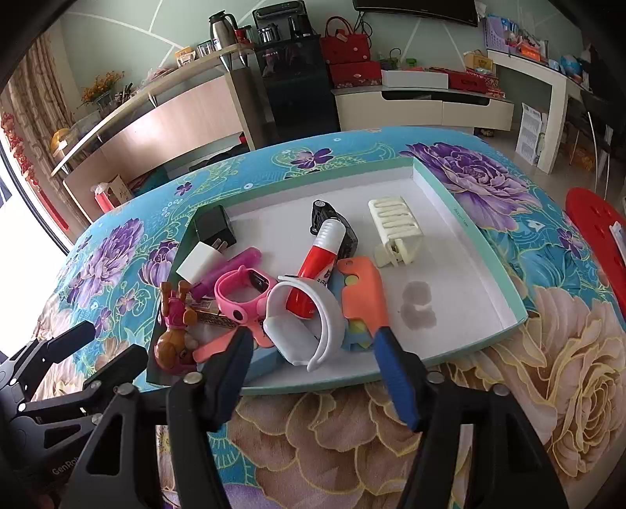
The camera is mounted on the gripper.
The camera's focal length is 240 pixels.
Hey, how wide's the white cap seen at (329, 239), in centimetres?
2 centimetres
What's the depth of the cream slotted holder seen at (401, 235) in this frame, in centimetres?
16 centimetres
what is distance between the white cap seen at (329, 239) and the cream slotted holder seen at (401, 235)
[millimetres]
52 millimetres
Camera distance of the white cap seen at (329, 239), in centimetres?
17 centimetres
